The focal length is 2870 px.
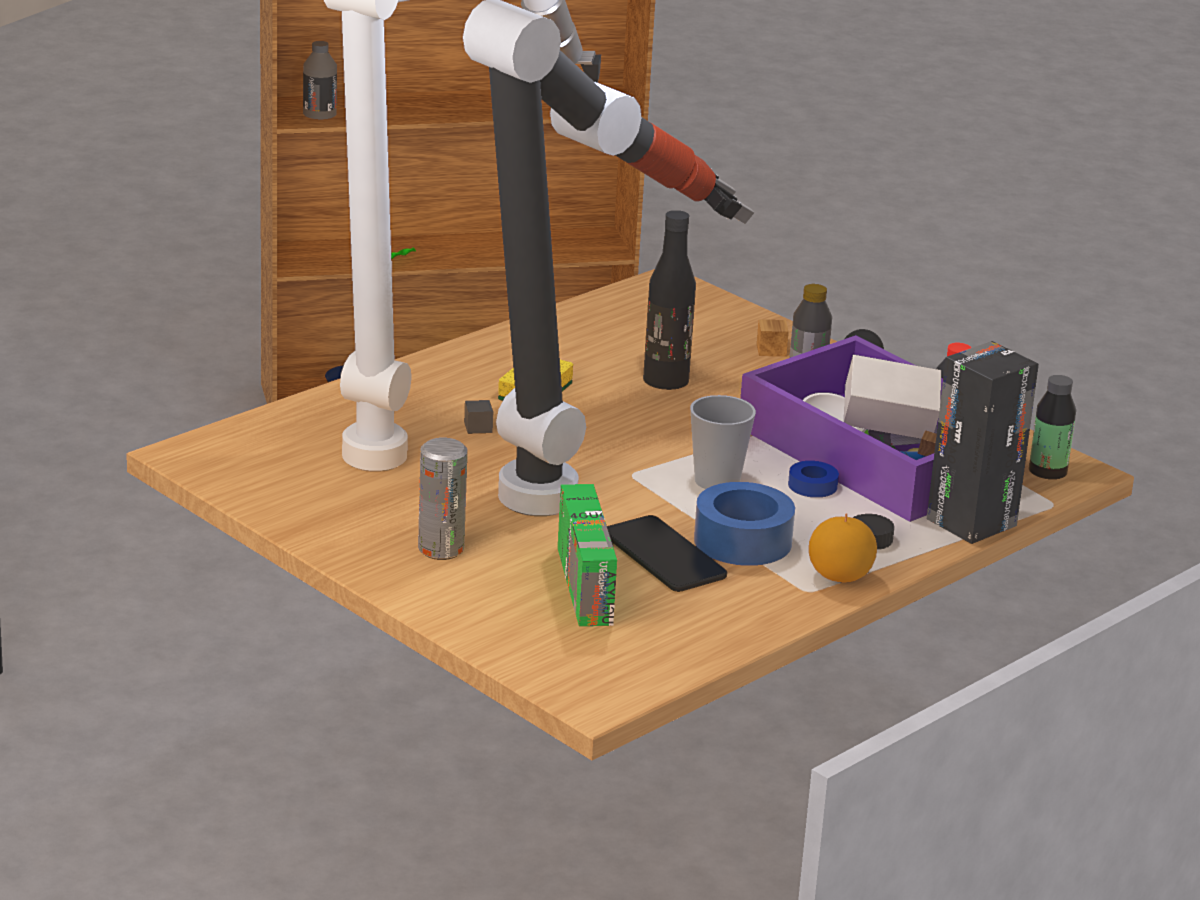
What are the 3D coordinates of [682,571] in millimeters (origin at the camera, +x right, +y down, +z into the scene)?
(94, 138, 3264)

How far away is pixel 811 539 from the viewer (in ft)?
10.703

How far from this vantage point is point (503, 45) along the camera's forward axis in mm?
3061

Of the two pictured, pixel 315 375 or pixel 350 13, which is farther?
pixel 315 375

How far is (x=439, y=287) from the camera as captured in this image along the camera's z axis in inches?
220.48

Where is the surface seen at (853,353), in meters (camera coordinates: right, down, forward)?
(0.326, -0.124, 3.688)

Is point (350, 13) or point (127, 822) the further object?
point (127, 822)

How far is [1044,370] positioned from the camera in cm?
584.9

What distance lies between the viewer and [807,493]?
11.330 feet

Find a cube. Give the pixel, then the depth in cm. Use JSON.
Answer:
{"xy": [478, 416], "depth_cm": 354.9}

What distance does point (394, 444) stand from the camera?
345.0 cm

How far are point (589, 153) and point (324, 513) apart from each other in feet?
7.541

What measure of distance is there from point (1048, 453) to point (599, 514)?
0.630 meters

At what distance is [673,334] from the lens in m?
3.662

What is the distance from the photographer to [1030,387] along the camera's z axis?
332.5 centimetres

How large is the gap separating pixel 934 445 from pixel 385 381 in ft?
2.169

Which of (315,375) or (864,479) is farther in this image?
(315,375)

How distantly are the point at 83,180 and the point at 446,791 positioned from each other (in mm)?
2544
